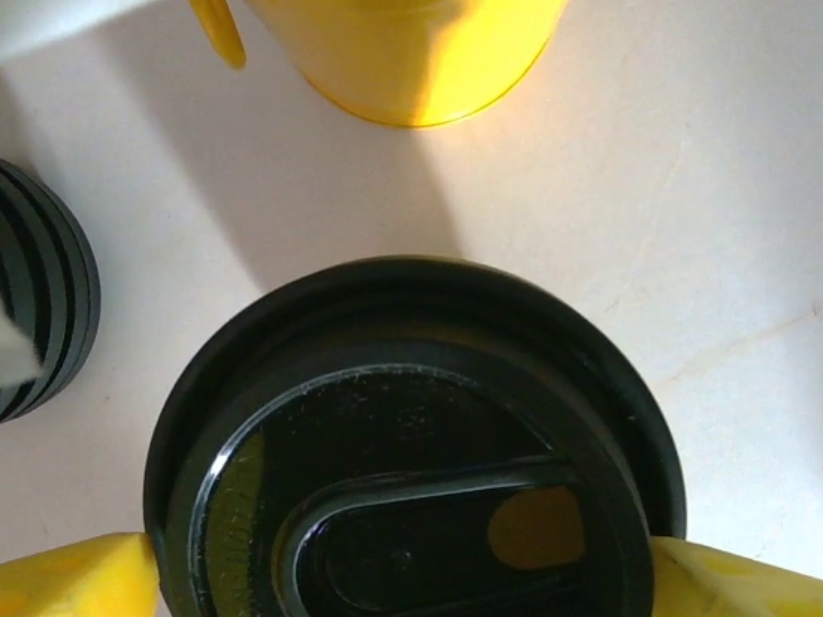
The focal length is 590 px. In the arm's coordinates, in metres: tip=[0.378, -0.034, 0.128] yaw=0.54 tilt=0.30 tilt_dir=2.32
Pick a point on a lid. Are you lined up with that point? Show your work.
Lid: at (401, 514)
Where the gripper would land: (395, 563)
Offset right in the picture ≈ 0.001 m
Offset up in the picture ≈ 0.012 m
Picture right, in the arm's axes = (cos(yaw), sin(yaw)) = (cos(0.54), sin(0.54)) = (0.858, 0.514)
Picture up, in the arm's axes = (-sin(yaw), cos(yaw)) = (-0.514, 0.858)
Move = offset right × picture right + offset up × picture up = 0.001 × (0.858, 0.514) + 0.012 × (-0.514, 0.858) = (-0.005, 0.011) m
New position = tip + move = (0.378, -0.034) + (-0.005, 0.011) = (0.373, -0.023) m
Length of the move = √((-0.005)² + 0.011²) = 0.012 m
Lined up (within 0.02 m)? 0.012 < 0.02, so yes
